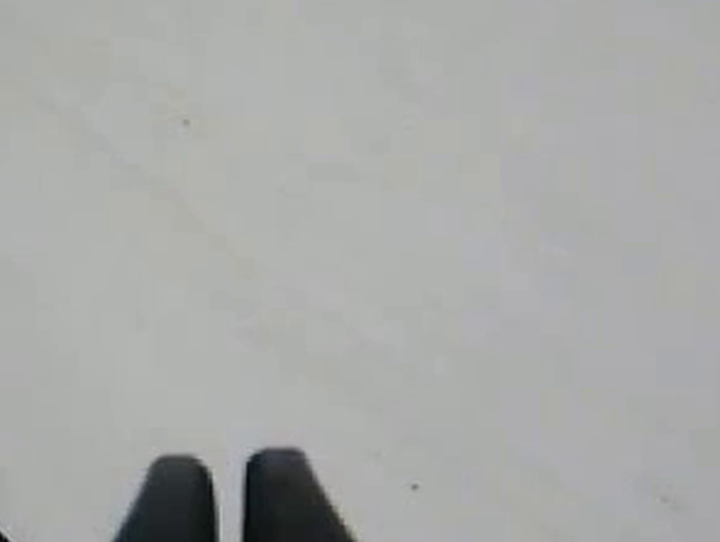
**Question:** Kindly provide the distance between point [562, 291] and point [513, 179]. (in m) Leave out the unit.
**Answer:** 0.026

**Question:** What's the depth to point [357, 135] (m)? Leave out the unit.
**Answer:** 0.271

**Question:** Find the distance between point [562, 291] and the camera. (in m) Leave out the unit.
**Answer:** 0.264

**Question:** So how far away from us is point [472, 311] in this picture (m)? Leave out the unit.
**Answer:** 0.267

**Question:** Let me check the distance from point [357, 135] to point [604, 218]. (in m) Leave out the unit.
**Answer:** 0.056

**Question:** Find the distance between point [694, 294] and the camera. (in m) Leave out the unit.
**Answer:** 0.260

**Question:** Quick one: depth of point [513, 179] (m)? Leave out the unit.
**Answer:** 0.265

